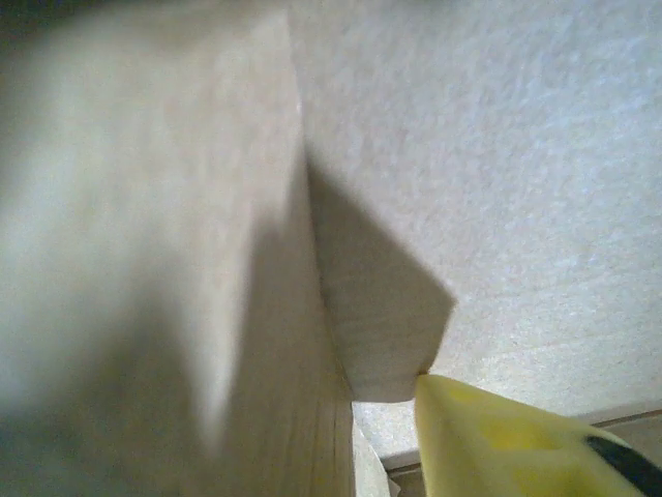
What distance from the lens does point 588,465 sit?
0.06 meters

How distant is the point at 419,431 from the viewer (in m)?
0.09

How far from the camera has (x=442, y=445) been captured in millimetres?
72

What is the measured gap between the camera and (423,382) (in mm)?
88

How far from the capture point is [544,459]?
0.192ft

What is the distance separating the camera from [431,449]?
8.0 centimetres

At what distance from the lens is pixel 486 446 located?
0.06m

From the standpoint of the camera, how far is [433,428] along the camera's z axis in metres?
0.08
